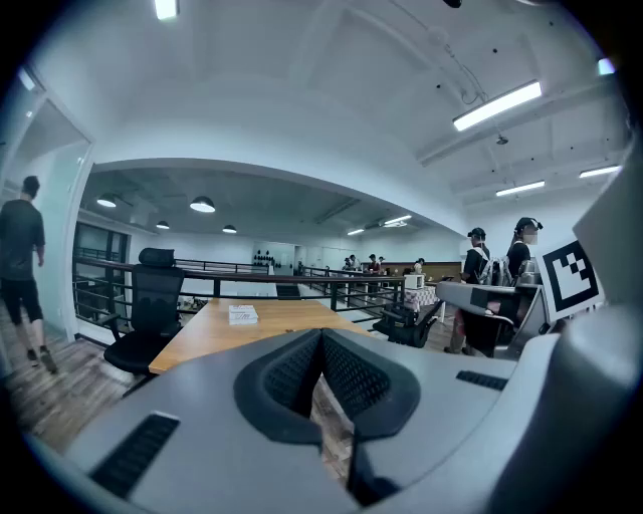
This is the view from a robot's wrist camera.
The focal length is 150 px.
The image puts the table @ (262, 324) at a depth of 0.85 m.
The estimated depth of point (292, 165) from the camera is 1.79 m.
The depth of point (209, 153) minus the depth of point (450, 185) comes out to -2.47 m.
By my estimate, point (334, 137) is 2.08 m from the camera.
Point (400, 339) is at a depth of 1.58 m.
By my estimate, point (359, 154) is 2.27 m from the camera.
